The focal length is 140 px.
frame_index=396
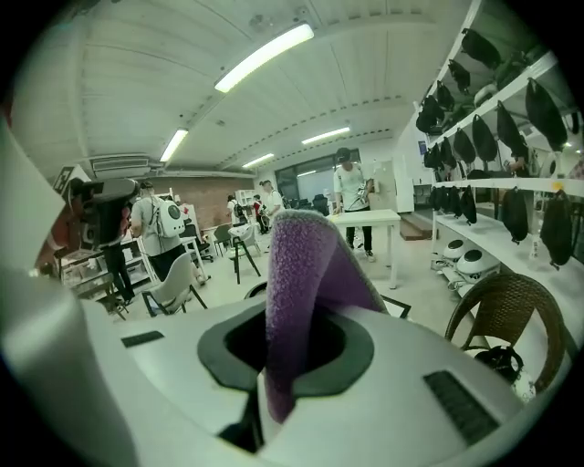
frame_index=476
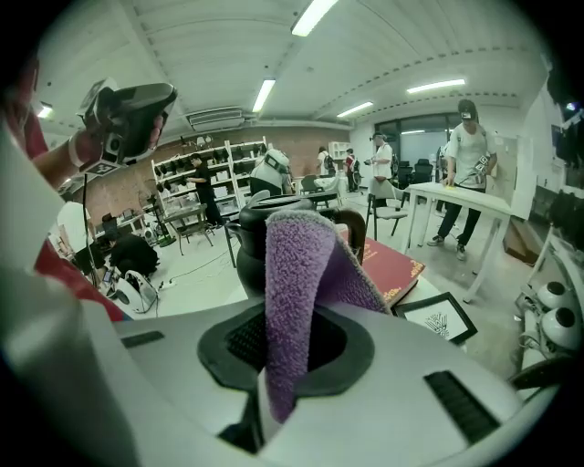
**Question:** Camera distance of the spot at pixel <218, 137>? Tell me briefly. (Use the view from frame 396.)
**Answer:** The spot at pixel <218, 137> sits about 2.69 meters away.

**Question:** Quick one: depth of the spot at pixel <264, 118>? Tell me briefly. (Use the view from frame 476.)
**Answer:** Maybe 3.57 meters.

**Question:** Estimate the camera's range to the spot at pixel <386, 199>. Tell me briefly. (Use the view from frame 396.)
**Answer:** About 3.59 meters.

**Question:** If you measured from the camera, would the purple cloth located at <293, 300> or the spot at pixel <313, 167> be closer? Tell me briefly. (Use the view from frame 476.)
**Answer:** The purple cloth located at <293, 300> is closer.

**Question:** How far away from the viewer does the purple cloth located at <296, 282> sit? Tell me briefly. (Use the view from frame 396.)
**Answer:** It's roughly 0.07 meters from the lens.

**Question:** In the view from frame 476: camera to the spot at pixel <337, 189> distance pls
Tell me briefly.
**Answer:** About 1.90 meters from the camera.

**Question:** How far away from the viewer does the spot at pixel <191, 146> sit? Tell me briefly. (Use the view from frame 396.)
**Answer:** The depth is 2.65 meters.

